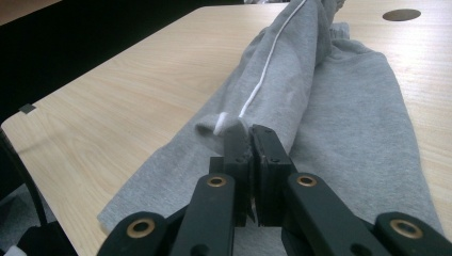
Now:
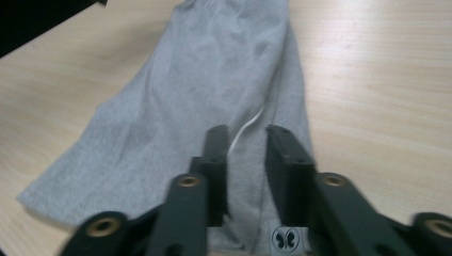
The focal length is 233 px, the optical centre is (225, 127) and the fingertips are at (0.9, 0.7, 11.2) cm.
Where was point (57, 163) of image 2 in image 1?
[127, 182]
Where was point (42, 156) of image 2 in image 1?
[124, 177]
